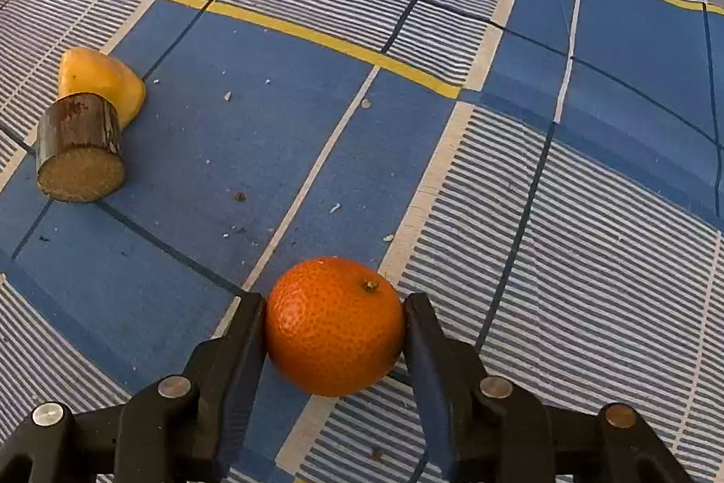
Q1. What gripper opening do I need for the orange at pixel (333, 315), in inches? Return JSON.
A1. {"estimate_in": 1.4}

Q2. Give the depth of the orange at pixel (333, 315) relative to the camera. Use inches. Return JSON.
A2. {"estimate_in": 4.0}

